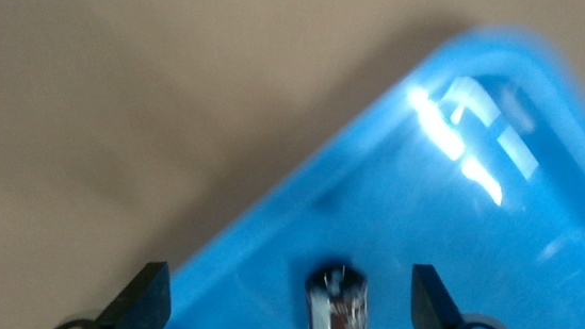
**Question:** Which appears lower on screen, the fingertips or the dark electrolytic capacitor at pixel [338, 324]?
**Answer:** The dark electrolytic capacitor at pixel [338, 324] is lower in the picture.

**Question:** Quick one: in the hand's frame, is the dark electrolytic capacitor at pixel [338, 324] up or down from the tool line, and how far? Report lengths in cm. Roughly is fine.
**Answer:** It's 3 centimetres down.

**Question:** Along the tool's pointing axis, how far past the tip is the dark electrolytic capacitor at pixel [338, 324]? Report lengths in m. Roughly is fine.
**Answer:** 0.02 metres in the pointing direction.

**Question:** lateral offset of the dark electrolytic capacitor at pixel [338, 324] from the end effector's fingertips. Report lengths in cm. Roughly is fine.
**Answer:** Probably 2 centimetres right.

